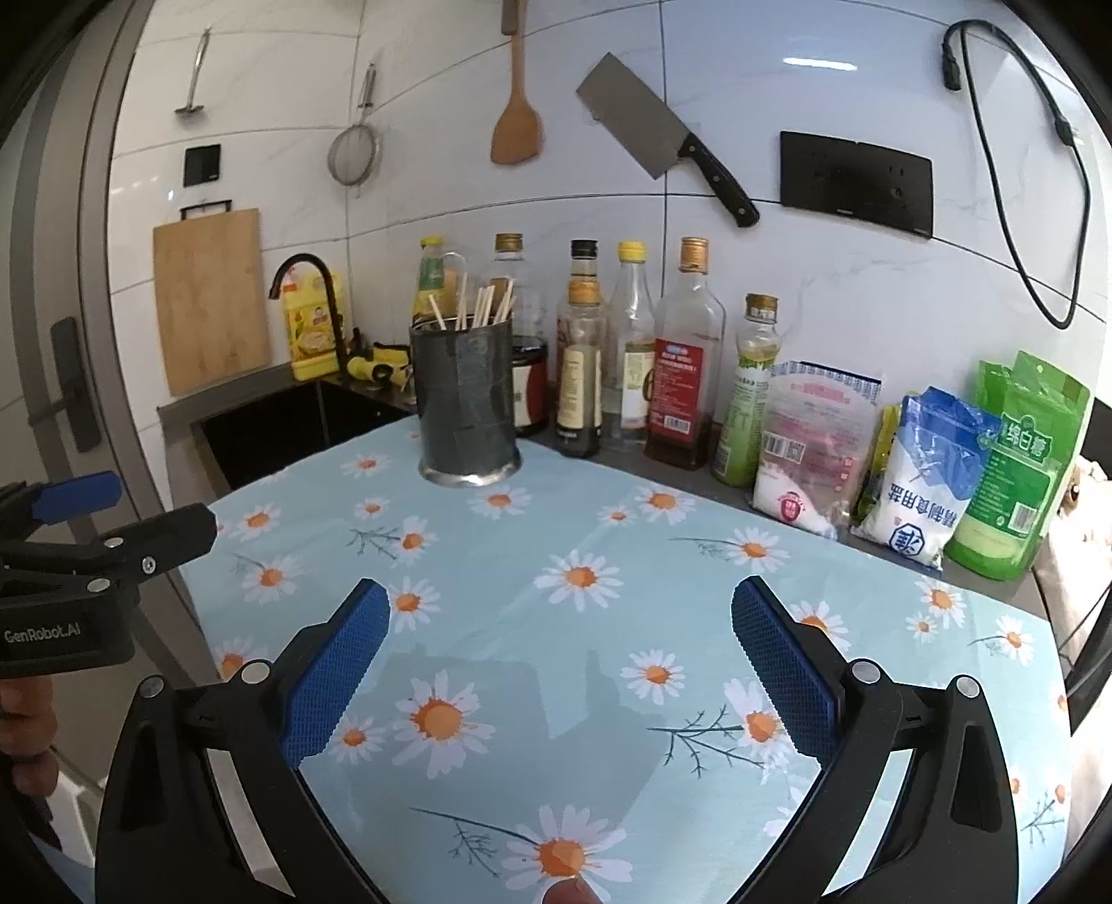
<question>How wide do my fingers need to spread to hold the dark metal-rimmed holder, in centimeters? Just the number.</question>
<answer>10.0</answer>
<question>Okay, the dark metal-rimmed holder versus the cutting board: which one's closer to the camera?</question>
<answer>dark metal-rimmed holder</answer>
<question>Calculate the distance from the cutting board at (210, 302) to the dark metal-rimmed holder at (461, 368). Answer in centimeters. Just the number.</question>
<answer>69.6</answer>
